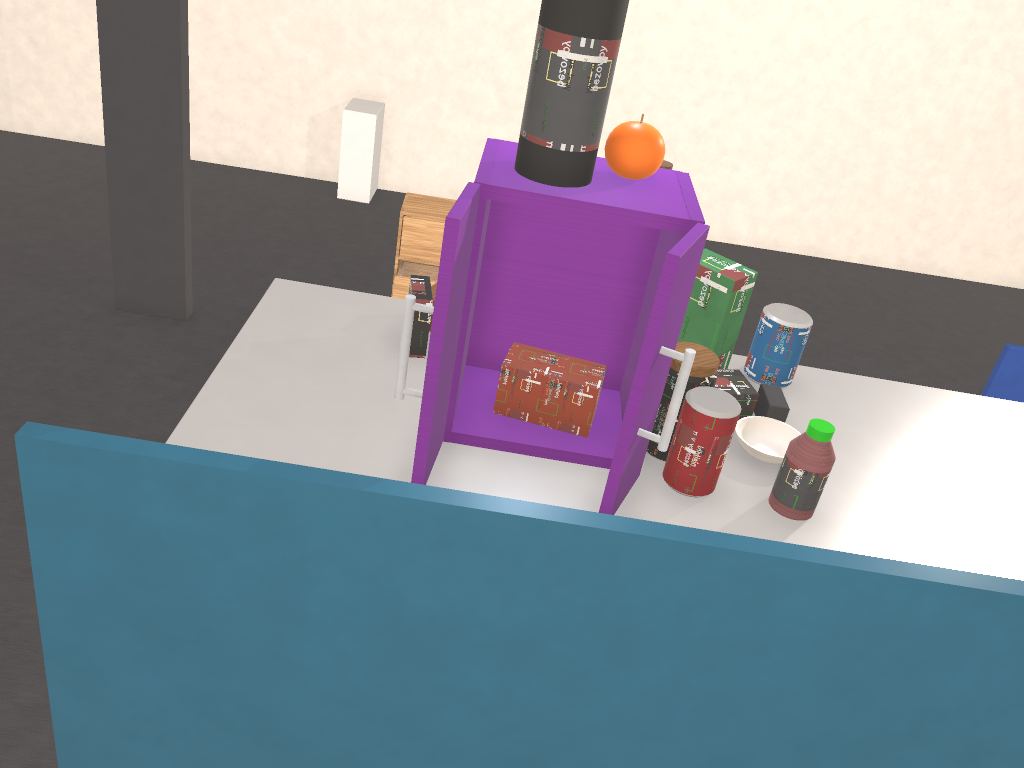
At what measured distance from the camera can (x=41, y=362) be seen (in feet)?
9.107

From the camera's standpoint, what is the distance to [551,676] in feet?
2.720

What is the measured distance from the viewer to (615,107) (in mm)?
4282

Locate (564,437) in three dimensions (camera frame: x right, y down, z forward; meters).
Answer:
(0.066, 0.067, 1.169)

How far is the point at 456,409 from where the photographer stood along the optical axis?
46.64 inches

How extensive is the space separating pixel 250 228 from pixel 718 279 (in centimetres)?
295.0

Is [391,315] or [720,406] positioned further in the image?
[391,315]

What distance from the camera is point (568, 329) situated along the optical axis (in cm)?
124.8

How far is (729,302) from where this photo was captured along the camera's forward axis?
4.188 feet

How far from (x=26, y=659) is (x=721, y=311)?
1532mm

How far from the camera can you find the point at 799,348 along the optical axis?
54.04 inches

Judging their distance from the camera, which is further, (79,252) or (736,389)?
(79,252)

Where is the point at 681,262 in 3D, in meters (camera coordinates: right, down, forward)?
(0.164, -0.117, 0.905)

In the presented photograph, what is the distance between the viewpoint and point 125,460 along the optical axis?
73.3 centimetres

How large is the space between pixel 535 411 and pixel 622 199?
0.983 feet

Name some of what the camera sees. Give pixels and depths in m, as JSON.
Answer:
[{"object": "bowl", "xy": [765, 437], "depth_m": 1.267}, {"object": "box", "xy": [421, 319], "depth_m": 1.282}]

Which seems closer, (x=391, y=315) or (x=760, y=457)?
(x=760, y=457)

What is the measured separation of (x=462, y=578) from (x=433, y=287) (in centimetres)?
69.3
